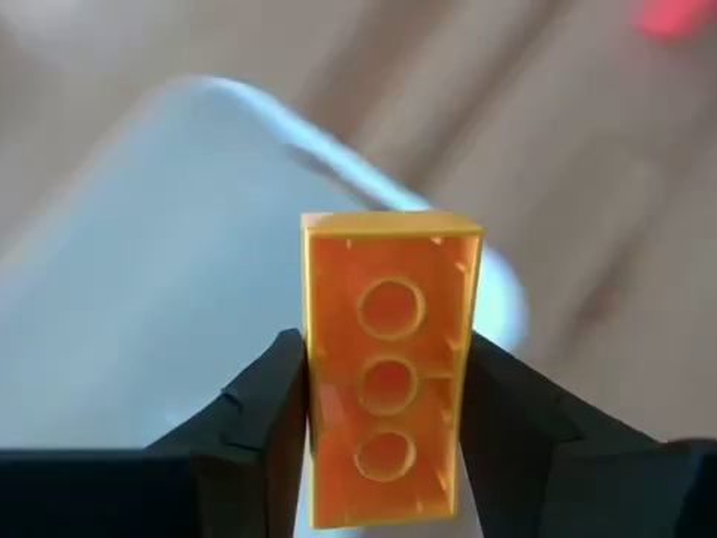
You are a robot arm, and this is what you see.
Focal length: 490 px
real distance the point at (444, 221) to the point at (269, 377) - 0.04 m
farthest of the point at (601, 414) and the point at (484, 184) - The point at (484, 184)
measured depth of the point at (269, 377) - 0.08 m
the point at (444, 221) camera range - 0.09 m
the point at (545, 516)/the point at (187, 144) closer to camera - The point at (545, 516)
camera depth of the point at (418, 136) - 0.25 m
